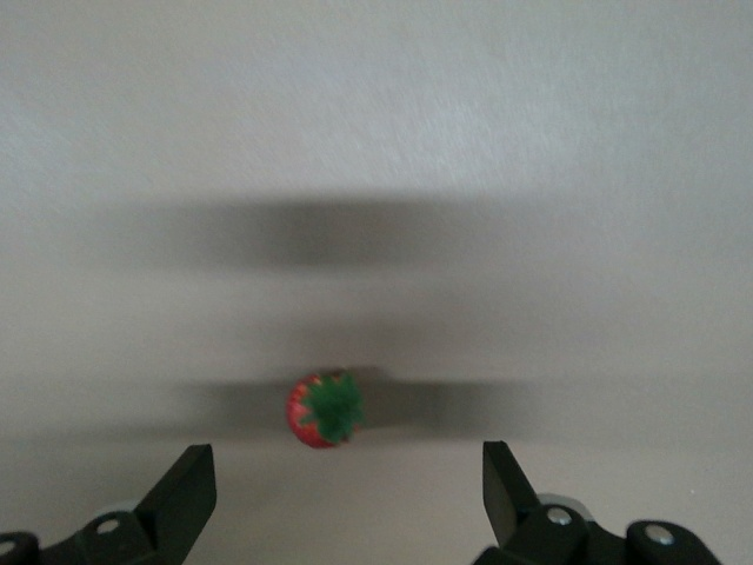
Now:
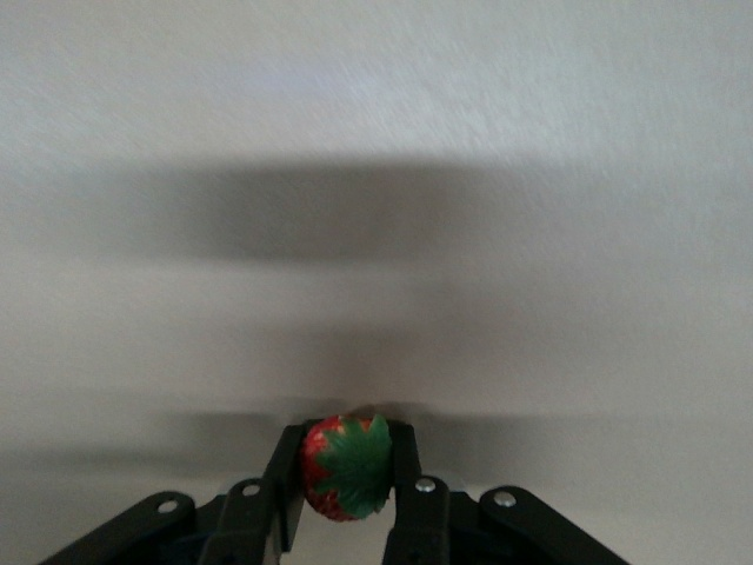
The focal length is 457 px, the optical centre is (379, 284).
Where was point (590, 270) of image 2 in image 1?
[482, 254]
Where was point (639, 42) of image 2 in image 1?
[499, 95]
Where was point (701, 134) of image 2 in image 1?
[548, 155]
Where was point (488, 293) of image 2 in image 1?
[412, 274]
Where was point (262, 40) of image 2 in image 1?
[240, 101]
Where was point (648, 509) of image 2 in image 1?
[546, 435]
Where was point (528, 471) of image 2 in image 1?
[454, 410]
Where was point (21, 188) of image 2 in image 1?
[65, 212]
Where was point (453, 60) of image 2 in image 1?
[374, 111]
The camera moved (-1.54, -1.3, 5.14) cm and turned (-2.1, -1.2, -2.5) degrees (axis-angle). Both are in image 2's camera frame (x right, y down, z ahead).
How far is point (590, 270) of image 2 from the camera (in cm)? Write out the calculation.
Match in image 1: (482, 254)
Lens distortion: small
Without the rotation = (482, 254) rotated by (2.1, 1.2, 2.5) degrees = (494, 242)
Shift in x = 494 − 590 = -96 px
Pixels from centre = 494 − 379 = 115 px
Depth = (focal length × move right − pixels from centre × move ahead) ÷ shift = (457 × (-1.54) − 115 × 5.14) ÷ (-96) = (-703.78 − 591.1) ÷ (-96) = -1294.88 ÷ (-96) = 13.5 cm
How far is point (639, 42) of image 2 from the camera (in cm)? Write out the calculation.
Match in image 1: (499, 95)
Lens distortion: small
Without the rotation = (499, 95) rotated by (2.1, 1.2, 2.5) degrees = (520, 80)
Shift in x = 520 − 639 = -119 px
Pixels from centre = 520 − 379 = 141 px
Depth = (focal length × move right − pixels from centre × move ahead) ÷ shift = (457 × (-1.54) − 141 × 5.14) ÷ (-119) = (-703.78 − 724.74) ÷ (-119) = -1428.52 ÷ (-119) = 12.0 cm
